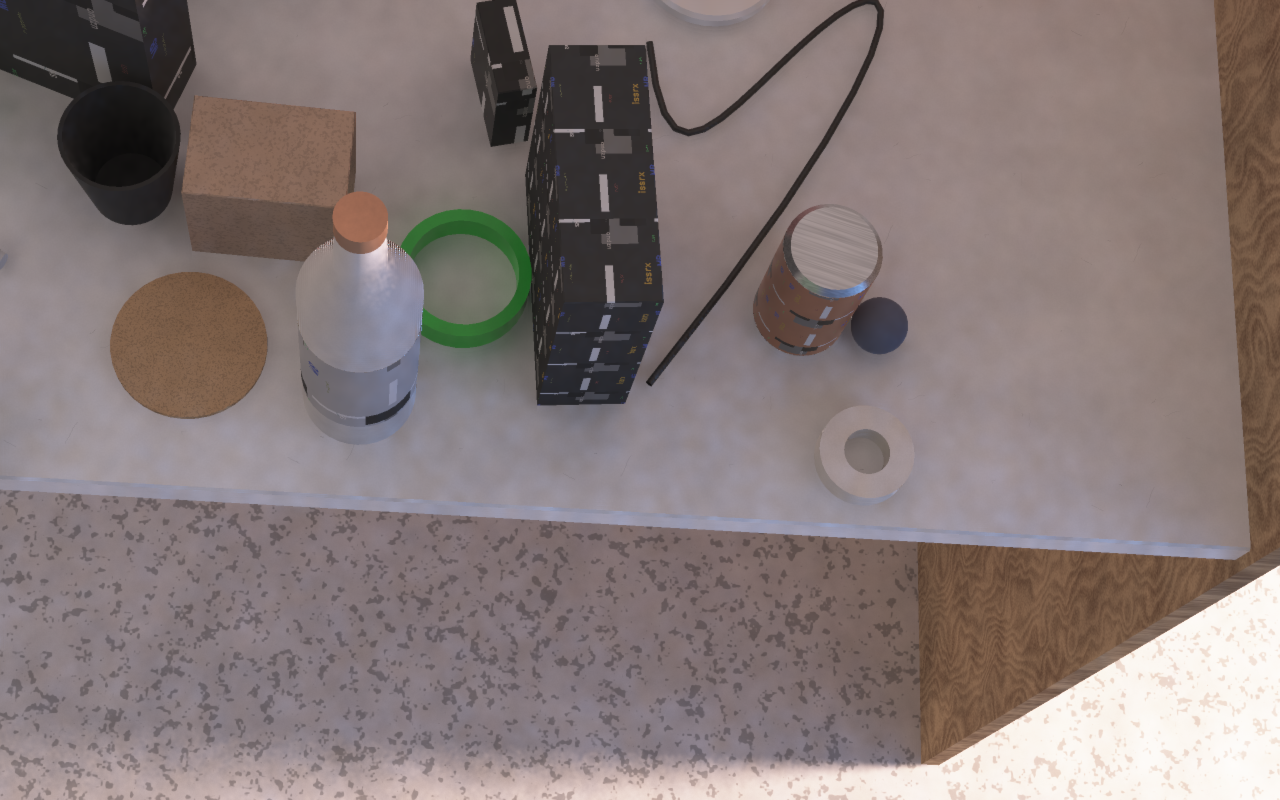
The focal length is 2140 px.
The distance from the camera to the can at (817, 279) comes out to 1.38m.
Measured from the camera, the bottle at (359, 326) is 1.25m away.
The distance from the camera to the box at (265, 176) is 1.38m.
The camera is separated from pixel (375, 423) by 1.40m.
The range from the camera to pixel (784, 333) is 1.46m.
